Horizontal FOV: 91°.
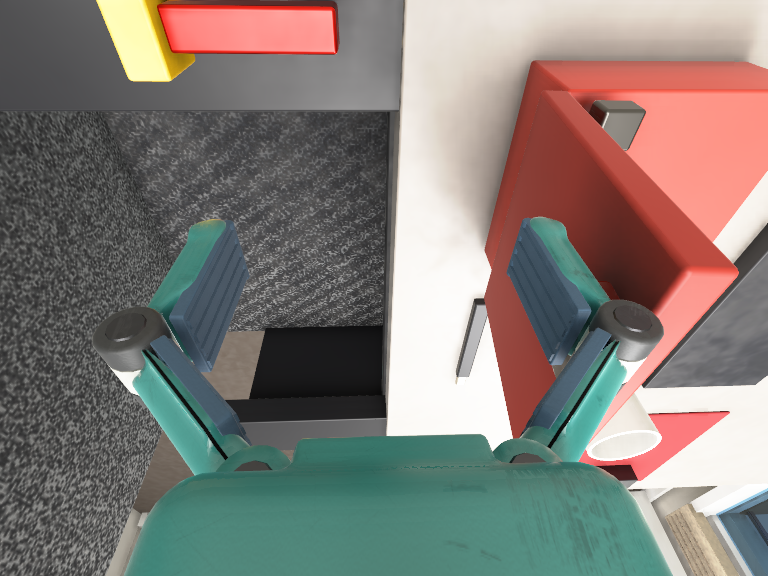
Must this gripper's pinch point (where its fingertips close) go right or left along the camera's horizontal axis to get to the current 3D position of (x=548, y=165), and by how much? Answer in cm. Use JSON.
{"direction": "right", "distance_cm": 7.9}

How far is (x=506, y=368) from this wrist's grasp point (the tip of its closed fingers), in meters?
0.14

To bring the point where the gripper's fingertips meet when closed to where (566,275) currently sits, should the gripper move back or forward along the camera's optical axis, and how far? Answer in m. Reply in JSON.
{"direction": "back", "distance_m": 0.029}

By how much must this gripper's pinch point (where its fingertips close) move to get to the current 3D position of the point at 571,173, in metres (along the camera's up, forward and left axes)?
(0.032, 0.019, -0.078)

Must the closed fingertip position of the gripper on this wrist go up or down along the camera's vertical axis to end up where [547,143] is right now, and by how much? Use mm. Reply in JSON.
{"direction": "up", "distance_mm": 54}

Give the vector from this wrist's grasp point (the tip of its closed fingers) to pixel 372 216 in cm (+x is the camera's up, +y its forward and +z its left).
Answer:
(9.0, 42.1, 1.5)

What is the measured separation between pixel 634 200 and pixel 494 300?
152mm

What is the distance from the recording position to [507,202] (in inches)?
10.99

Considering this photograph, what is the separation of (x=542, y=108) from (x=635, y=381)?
137 millimetres

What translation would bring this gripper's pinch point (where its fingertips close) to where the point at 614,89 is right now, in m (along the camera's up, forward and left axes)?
(0.087, 0.059, -0.120)

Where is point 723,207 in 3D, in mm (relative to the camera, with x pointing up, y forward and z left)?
(52, 246, -220)

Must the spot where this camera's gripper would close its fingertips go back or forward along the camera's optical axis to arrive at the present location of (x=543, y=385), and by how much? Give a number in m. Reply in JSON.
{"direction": "forward", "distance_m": 0.038}

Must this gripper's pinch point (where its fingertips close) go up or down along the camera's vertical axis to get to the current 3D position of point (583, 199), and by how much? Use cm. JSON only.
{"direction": "up", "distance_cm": 1.9}

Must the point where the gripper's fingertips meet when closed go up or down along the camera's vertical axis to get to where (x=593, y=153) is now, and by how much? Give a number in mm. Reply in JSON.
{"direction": "up", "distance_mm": 35}

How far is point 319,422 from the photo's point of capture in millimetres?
568

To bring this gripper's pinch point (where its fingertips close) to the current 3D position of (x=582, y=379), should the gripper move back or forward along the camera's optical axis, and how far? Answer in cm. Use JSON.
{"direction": "back", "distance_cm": 5.4}

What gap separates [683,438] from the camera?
0.63m

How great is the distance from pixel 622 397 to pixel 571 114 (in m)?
0.12

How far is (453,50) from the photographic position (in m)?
0.23

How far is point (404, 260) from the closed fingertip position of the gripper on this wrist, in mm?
209
